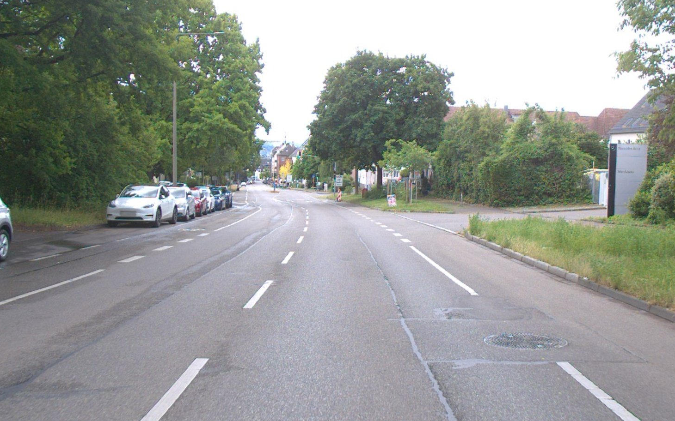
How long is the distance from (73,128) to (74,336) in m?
26.3

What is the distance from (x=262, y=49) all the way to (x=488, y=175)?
24134 millimetres

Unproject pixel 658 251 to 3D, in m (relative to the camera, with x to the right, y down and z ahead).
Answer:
(5.84, 0.72, 13.38)

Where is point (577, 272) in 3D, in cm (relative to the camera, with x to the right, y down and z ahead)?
(432, 106, 1330)

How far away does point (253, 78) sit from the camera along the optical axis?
198 ft

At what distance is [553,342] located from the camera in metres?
7.60

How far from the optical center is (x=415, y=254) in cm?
1801

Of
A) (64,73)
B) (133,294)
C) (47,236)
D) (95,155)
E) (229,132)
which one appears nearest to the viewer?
(133,294)

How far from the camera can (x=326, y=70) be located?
75583 mm

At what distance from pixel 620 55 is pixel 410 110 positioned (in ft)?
214

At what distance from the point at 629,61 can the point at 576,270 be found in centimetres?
366

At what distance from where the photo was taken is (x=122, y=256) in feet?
56.7

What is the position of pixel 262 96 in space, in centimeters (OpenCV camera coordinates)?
(-650, -946, 6497)

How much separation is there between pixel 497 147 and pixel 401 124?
23.0 metres

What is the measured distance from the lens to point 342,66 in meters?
75.2

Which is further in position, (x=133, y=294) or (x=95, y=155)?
(x=95, y=155)

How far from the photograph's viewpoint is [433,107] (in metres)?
73.9

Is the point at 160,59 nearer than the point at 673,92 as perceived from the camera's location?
No

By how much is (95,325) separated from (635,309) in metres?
6.81

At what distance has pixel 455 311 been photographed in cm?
976

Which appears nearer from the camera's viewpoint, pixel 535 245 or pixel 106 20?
pixel 535 245

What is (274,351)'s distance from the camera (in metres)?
7.09

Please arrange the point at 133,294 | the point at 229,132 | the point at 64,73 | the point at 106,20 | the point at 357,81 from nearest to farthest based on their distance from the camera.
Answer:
1. the point at 133,294
2. the point at 106,20
3. the point at 64,73
4. the point at 229,132
5. the point at 357,81
